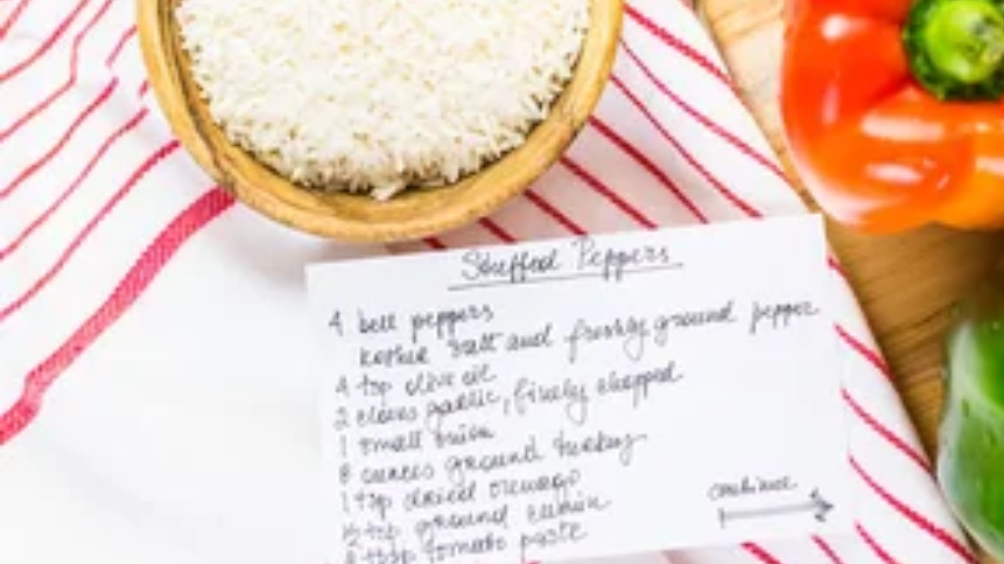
What is the Euclidean distance between the red bell pepper at 953,50 and the handwritten recipe card at 582,397? No need to be exact. Answer: 138 mm
The red bell pepper at 953,50: less than 2000 mm from camera? True or false? Answer: True
How far back from the lens is the handwritten recipe card at 582,397? No need to be exact. Answer: 912 mm
Work out how far pixel 862,12 is from the camera's viewpoint. No need to be exact. Answer: 864 mm
Need depth of pixel 683,502 from the camera. No need to be exact. Answer: 909 mm
How far away from the viewer does pixel 477,502 sit? No need to be exact. Answer: 908 mm
Please determine how far apart pixel 862,12 and pixel 683,502 are. No need to be exact. Answer: 136 mm
